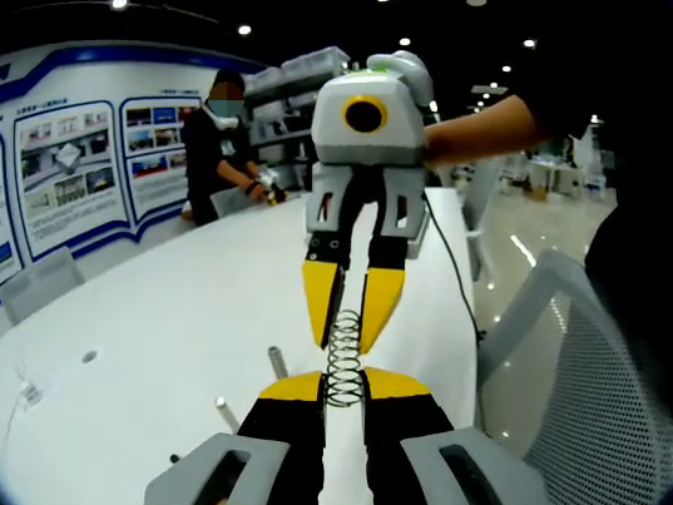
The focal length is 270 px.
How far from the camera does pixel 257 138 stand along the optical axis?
2.568 metres

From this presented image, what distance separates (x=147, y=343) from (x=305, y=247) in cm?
49.7

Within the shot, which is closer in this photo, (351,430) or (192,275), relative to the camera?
(351,430)

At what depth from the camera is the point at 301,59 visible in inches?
79.26

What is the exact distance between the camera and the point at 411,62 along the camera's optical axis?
0.142m

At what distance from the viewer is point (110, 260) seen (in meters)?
1.572

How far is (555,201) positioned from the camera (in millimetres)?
3586

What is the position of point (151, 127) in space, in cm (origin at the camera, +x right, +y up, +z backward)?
(-164.8, 110.3, -174.3)

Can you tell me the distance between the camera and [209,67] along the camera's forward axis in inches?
85.74

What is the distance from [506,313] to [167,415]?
447mm

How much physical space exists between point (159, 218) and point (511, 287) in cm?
298.9

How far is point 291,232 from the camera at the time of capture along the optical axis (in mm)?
916

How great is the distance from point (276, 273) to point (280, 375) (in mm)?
340

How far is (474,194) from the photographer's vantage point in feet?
3.564

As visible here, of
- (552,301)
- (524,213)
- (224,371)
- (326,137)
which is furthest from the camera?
(524,213)

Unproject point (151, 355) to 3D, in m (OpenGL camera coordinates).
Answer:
(-0.310, -0.175, -0.343)

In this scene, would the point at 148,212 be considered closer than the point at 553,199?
Yes

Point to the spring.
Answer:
[345, 354]
